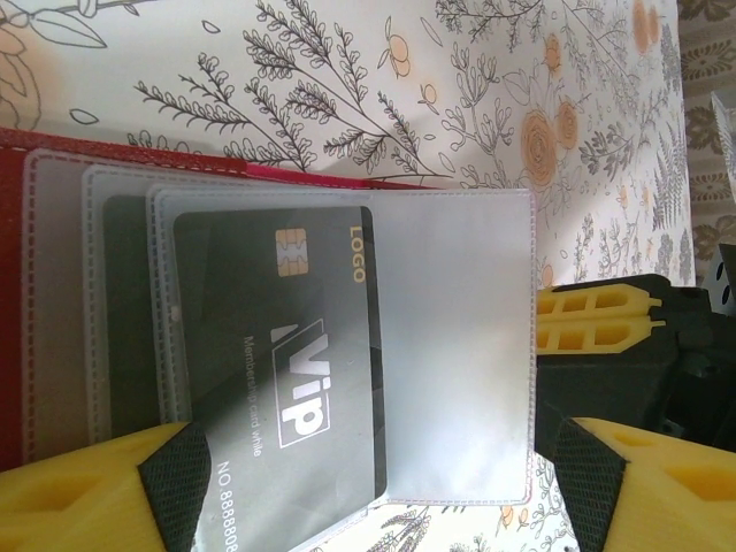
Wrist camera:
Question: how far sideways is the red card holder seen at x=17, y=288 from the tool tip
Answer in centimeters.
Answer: left by 6

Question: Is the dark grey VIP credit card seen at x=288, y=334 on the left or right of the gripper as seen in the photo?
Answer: left

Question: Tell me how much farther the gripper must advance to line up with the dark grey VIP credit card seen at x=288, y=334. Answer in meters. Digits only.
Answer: 0.02

